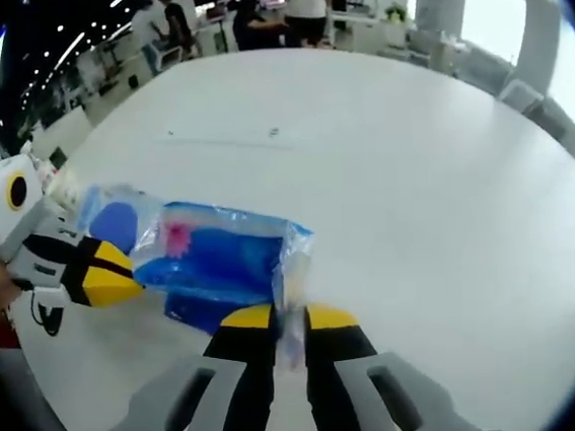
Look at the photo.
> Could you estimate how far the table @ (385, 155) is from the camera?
Roughly 0.252 m.
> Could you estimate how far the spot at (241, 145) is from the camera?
Roughly 0.284 m.
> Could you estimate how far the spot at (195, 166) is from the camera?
Roughly 0.269 m.
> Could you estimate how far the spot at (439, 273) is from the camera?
Roughly 0.162 m.
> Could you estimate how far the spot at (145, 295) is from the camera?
Roughly 0.173 m.
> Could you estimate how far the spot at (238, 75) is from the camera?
Roughly 0.468 m.
